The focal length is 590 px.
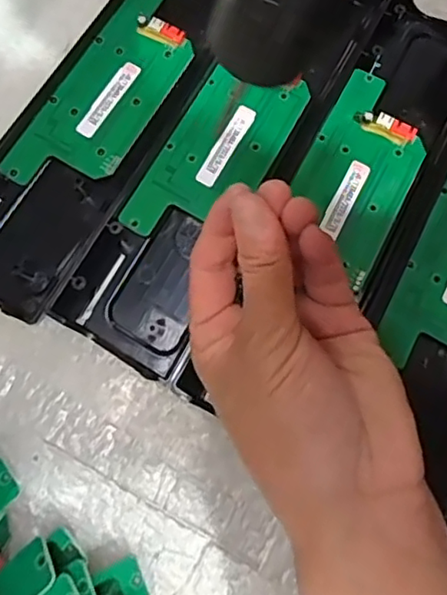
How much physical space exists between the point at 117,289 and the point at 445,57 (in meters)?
0.223

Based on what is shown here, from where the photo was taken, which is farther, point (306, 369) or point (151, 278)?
point (151, 278)

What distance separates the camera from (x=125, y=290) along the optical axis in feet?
1.006

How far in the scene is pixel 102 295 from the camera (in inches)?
12.06

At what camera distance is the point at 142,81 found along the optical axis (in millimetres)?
311

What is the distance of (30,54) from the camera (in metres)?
0.323

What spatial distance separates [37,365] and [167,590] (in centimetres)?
11.3

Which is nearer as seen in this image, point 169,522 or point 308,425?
point 308,425

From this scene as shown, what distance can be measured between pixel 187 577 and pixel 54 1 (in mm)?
308

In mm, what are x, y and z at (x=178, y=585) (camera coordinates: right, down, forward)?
(-19, 117, 296)

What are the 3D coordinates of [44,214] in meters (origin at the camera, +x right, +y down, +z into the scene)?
(-0.094, -0.045, 0.310)

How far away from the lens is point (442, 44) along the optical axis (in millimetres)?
313

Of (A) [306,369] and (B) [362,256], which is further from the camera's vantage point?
(B) [362,256]

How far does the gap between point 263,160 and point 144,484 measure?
16.3cm

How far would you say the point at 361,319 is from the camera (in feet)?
0.789

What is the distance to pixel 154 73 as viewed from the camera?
0.312 meters

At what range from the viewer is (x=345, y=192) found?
0.993ft

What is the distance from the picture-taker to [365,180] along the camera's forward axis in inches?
11.93

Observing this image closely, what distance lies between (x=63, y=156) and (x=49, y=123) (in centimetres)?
2.0

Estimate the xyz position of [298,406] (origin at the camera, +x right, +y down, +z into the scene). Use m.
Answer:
(0.024, 0.032, 0.205)
